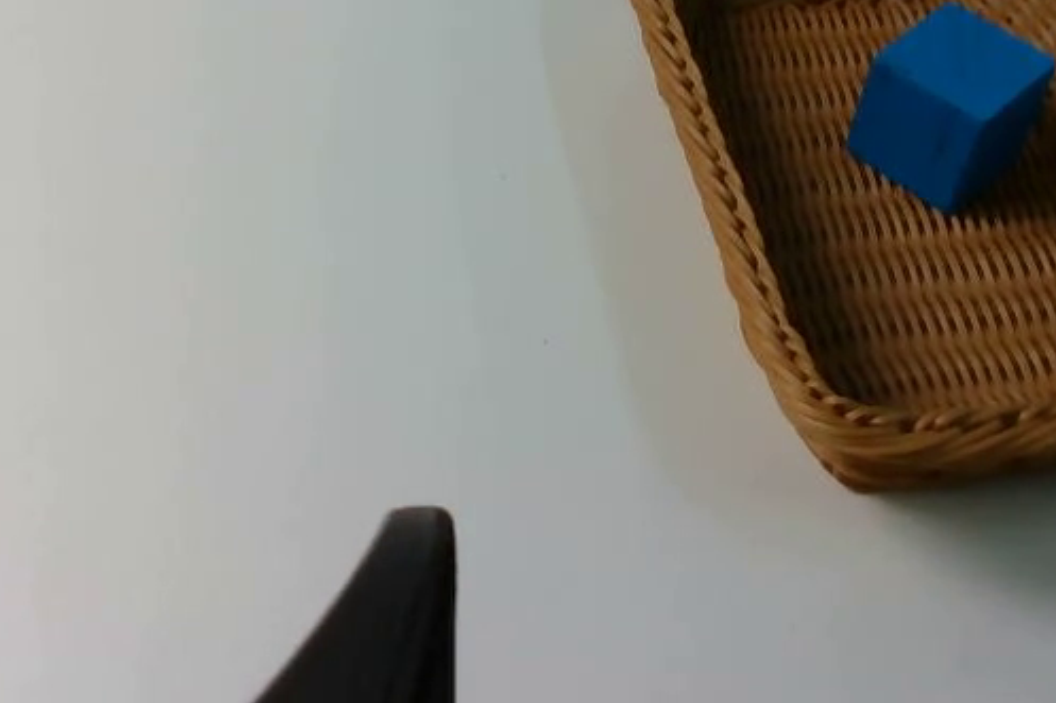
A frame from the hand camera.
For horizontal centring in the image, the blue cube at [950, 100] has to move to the left.
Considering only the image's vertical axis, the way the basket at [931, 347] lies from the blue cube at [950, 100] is down.
